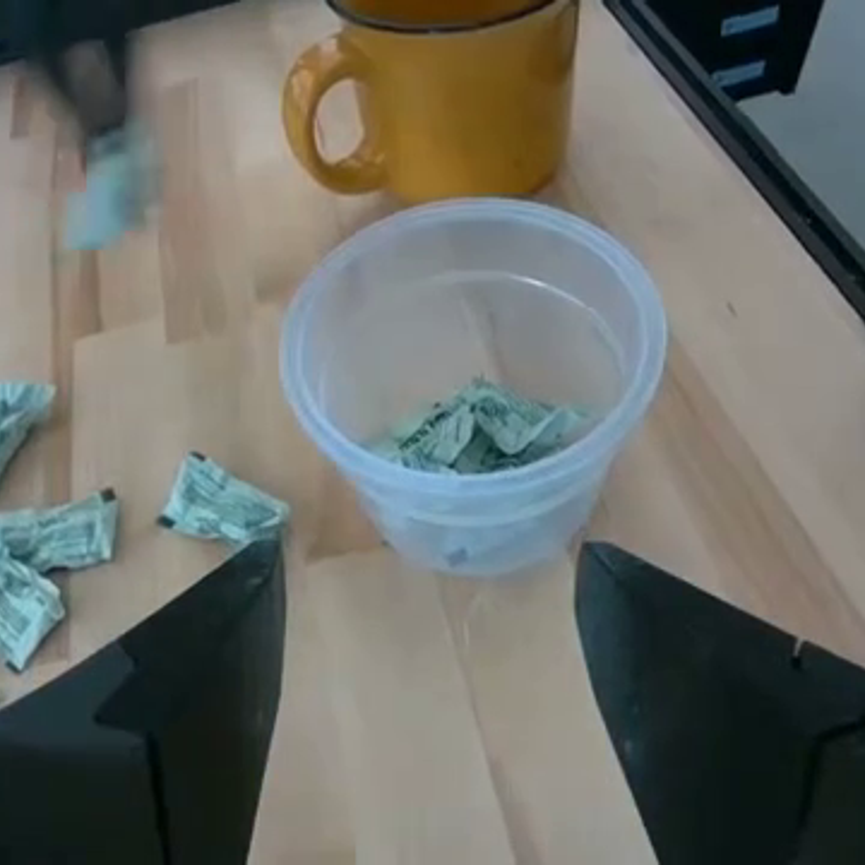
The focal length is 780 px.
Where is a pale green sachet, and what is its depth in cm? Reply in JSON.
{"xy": [219, 508], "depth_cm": 28.5}
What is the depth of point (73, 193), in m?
0.423
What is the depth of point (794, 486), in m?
0.264
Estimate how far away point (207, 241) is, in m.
0.384
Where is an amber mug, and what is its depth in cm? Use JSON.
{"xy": [460, 63], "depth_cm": 30.2}
